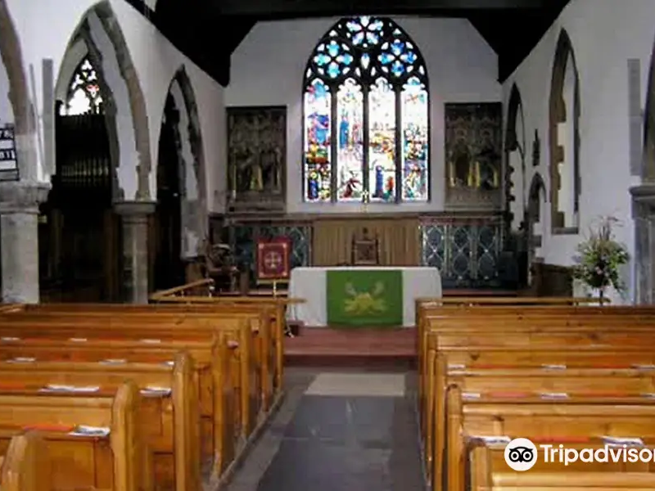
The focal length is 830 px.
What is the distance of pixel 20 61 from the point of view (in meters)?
7.48

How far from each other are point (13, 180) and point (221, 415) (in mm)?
4200

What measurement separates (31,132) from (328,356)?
381 cm

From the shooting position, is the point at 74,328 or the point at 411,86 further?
the point at 411,86

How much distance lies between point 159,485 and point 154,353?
0.66 meters

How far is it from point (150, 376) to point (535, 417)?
5.54 feet

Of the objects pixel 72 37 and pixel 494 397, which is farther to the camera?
pixel 72 37

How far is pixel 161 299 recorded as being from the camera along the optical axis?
8.47 m

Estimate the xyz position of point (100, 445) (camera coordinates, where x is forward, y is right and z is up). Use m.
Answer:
(2.96, -0.81, -0.71)

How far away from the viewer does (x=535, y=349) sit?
13.6 ft

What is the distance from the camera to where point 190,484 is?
12.5ft

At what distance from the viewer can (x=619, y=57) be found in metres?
8.71

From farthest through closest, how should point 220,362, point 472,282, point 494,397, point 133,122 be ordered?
point 472,282 → point 133,122 → point 220,362 → point 494,397

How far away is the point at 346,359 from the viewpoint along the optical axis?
9.04m

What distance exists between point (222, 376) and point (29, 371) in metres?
1.19

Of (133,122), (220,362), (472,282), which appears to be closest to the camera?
(220,362)

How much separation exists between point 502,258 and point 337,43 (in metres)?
5.37

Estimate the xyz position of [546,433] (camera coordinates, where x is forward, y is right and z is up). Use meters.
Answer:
(2.75, 0.72, -0.62)

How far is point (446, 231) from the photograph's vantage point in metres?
15.9

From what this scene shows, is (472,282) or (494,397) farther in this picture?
(472,282)

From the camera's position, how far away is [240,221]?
16.0 metres

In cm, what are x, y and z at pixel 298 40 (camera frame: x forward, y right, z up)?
(1664, -58, 409)

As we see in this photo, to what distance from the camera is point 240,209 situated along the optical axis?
16158mm
